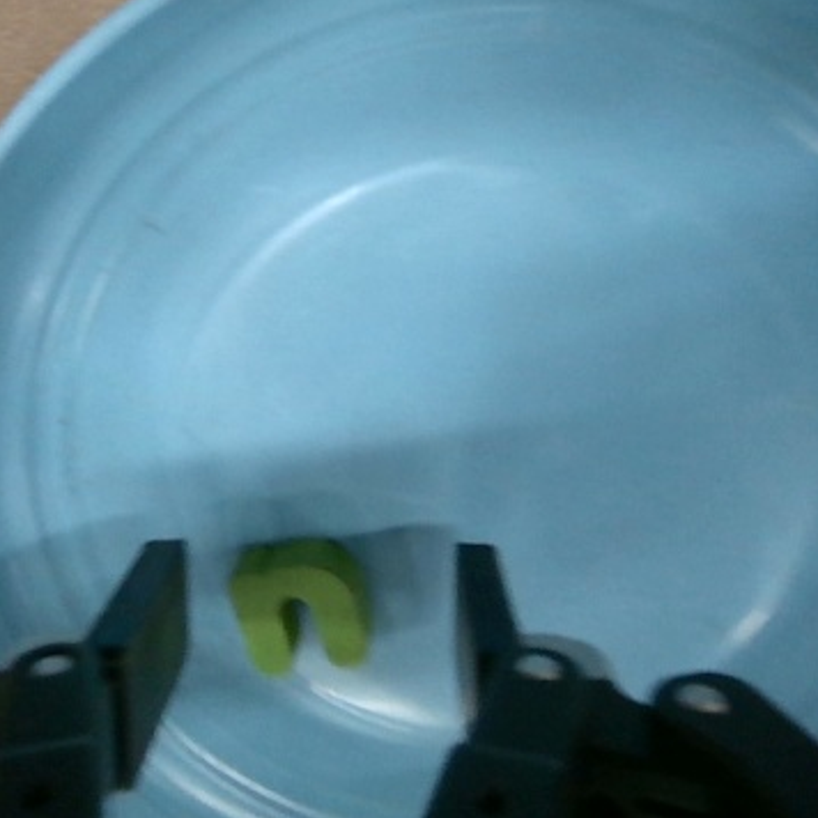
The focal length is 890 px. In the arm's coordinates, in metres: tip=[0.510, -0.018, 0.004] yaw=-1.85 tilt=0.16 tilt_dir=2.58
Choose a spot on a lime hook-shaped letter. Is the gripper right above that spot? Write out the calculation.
Lime hook-shaped letter: at (299, 600)
Spot straight below the gripper: (316, 622)
Gap right in the image ≈ -0.003 m
Gap up in the image ≈ 0.001 m
Image right, in the arm's axes = (cos(yaw), sin(yaw)) = (cos(-1.85), sin(-1.85)) = (-0.276, -0.961)
Image up, in the arm's axes = (-sin(yaw), cos(yaw)) = (0.961, -0.276)
Move = gap right × image right + gap up × image up = -0.003 × (-0.276, -0.961) + 0.001 × (0.961, -0.276) = (0.002, 0.003) m
Target = tip + move = (0.510, -0.018) + (0.002, 0.003) = (0.512, -0.015) m
Length of the move = √(0.002² + 0.003²) = 0.004 m
Lined up (within 0.02 m)? 0.004 < 0.02, so yes
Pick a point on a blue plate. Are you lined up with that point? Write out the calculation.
Blue plate: at (596, 256)
Spot straight below the gripper: (316, 622)
Gap right in the image ≈ 0.049 m
Gap up in the image ≈ 0.067 m
Image right, in the arm's axes = (cos(yaw), sin(yaw)) = (cos(-1.85), sin(-1.85)) = (-0.276, -0.961)
Image up, in the arm's axes = (-sin(yaw), cos(yaw)) = (0.961, -0.276)
Move = gap right × image right + gap up × image up = 0.049 × (-0.276, -0.961) + 0.067 × (0.961, -0.276) = (0.051, -0.066) m
Target = tip + move = (0.510, -0.018) + (0.051, -0.066) = (0.561, -0.084) m
Length of the move = √(0.051² + (-0.066)²) = 0.083 m
Lined up (within 0.02 m)? 0.083 ≥ 0.02, so no
